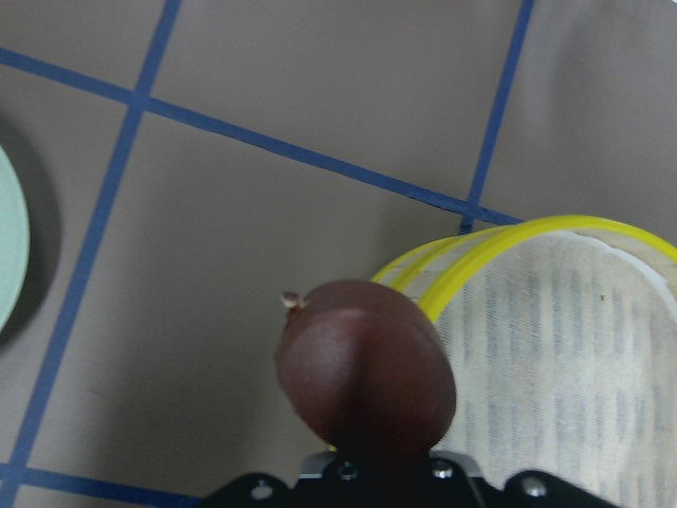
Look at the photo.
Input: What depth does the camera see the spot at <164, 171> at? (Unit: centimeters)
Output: The spot at <164, 171> sits about 31.8cm away.
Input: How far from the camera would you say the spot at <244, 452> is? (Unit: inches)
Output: Approximately 12.6in.
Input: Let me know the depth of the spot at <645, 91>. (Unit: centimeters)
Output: It's 41.1cm away.
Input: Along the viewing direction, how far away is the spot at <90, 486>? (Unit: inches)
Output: Close to 11.7in.
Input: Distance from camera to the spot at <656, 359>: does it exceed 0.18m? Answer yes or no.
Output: yes
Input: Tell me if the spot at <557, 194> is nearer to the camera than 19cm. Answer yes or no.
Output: no
